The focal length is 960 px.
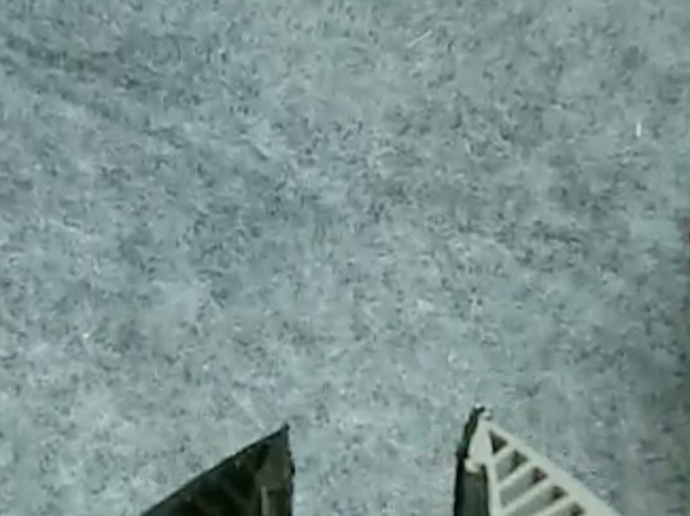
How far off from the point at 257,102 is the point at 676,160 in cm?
7.7

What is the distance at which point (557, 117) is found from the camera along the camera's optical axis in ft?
0.585

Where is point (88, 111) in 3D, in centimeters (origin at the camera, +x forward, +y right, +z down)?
(17.8, -4.7, -2.7)

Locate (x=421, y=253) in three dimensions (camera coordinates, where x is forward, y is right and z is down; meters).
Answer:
(0.176, 0.014, -0.001)

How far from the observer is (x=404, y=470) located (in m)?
0.172

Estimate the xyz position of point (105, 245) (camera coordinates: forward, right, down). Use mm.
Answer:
(176, -44, -2)

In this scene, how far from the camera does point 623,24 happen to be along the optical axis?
0.180 m

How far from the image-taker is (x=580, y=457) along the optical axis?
172 millimetres

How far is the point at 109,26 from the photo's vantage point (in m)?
0.180

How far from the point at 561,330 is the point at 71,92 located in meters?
0.100

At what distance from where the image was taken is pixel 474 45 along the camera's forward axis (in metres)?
0.180

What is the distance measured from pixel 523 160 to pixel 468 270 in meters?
0.023

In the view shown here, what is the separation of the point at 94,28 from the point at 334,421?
8.4cm

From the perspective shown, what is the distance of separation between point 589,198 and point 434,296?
34 mm

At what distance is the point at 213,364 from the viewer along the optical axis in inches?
6.83

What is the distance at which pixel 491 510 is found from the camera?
10.3cm

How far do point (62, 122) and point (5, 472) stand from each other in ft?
0.212

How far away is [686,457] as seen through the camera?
0.172m
